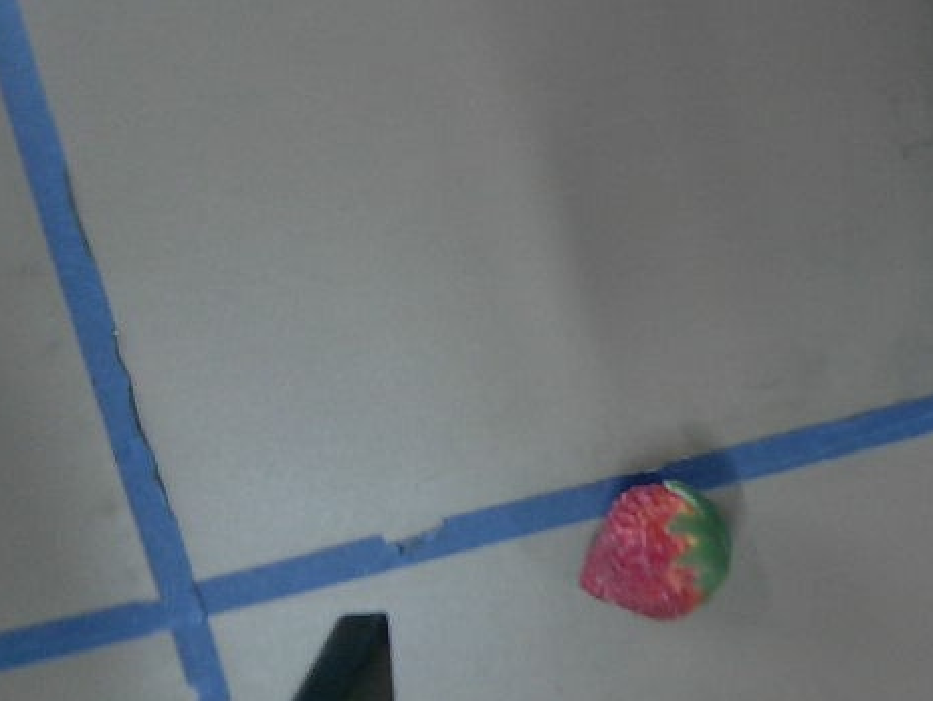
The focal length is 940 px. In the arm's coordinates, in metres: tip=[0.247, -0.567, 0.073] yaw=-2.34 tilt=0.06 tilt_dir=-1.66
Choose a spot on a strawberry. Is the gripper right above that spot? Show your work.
Strawberry: pixel (657, 550)
Spot straight below the gripper: (641, 519)
Error right in the image: about 0.003 m
Error up in the image: about -0.006 m
Image right, in the arm's axes = (cos(yaw), sin(yaw)) = (cos(-2.34), sin(-2.34)) = (-0.696, -0.718)
Image up, in the arm's axes = (-sin(yaw), cos(yaw)) = (0.718, -0.696)
Move = error right * image right + error up * image up = 0.003 * (-0.696, -0.718) + (-0.006) * (0.718, -0.696) = (-0.006, 0.002) m
New position = tip + move = (0.247, -0.567) + (-0.006, 0.002) = (0.241, -0.565) m
Distance to move = sqrt((-0.006)^2 + 0.002^2) = 0.006 m
Lined up (within 0.02 m)? 0.006 < 0.02, so yes
